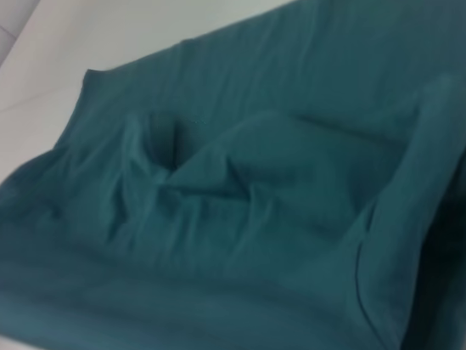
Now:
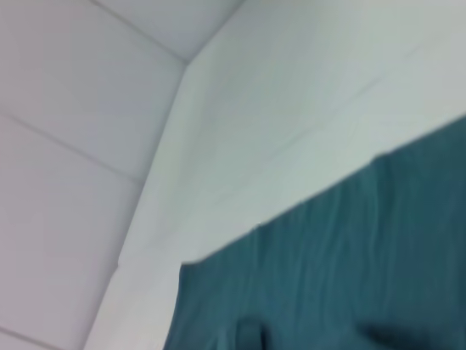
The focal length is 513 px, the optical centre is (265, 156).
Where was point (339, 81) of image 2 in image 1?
out of view
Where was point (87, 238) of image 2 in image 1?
out of view
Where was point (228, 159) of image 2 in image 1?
[124, 34]
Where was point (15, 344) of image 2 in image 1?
out of view
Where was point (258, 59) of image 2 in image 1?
out of view
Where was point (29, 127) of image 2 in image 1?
out of view
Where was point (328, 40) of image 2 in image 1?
out of view
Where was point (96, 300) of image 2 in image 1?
out of view
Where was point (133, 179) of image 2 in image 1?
[3, 31]
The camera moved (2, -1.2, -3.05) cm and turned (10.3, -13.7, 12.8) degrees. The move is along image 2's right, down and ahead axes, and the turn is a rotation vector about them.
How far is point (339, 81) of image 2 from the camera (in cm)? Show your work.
Same point in image 1: out of view, so can't triangulate
Estimated depth ≈ 62.1 cm
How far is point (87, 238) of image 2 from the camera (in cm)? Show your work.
Same point in image 1: out of view, so can't triangulate
Estimated depth ≈ 111.6 cm
